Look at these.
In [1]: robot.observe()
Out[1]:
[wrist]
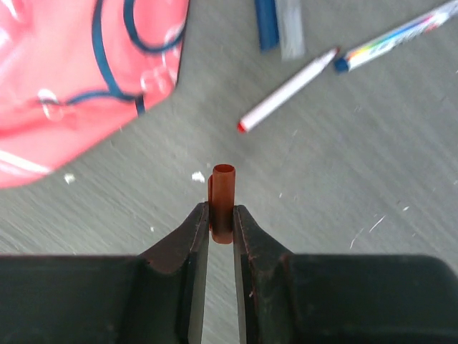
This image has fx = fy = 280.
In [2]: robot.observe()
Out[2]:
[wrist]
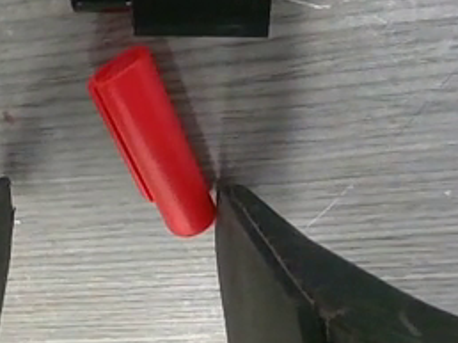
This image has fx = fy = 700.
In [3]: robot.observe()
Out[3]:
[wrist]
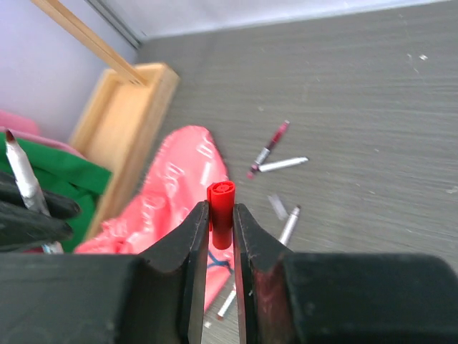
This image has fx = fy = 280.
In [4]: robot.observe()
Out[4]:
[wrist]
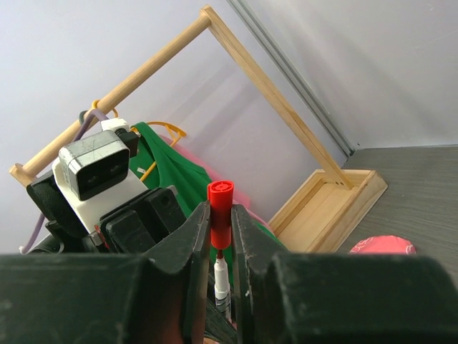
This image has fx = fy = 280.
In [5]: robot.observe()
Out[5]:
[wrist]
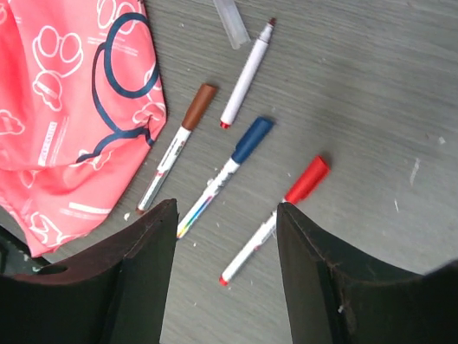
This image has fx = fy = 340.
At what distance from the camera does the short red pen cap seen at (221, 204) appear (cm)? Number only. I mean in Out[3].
13.5
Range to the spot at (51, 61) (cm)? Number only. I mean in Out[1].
16.4
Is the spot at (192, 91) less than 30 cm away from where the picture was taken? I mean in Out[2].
yes
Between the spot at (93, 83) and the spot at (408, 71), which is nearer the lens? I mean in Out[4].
spot at (408, 71)
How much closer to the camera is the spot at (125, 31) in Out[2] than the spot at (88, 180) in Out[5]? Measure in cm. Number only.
18.9
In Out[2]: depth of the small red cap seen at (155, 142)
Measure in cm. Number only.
13.4
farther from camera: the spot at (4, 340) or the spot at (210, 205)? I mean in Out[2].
spot at (4, 340)
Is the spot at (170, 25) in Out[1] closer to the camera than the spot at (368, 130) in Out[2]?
no
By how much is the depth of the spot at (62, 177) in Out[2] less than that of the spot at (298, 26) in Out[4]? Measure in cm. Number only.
57.5
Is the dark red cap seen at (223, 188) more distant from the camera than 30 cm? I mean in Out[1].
no
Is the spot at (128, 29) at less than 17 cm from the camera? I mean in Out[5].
no
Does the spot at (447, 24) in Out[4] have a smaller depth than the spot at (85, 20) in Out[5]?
no
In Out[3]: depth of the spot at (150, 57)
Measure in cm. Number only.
78.5
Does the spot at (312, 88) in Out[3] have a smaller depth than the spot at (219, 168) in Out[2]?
no
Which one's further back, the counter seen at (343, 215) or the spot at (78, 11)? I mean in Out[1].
counter seen at (343, 215)
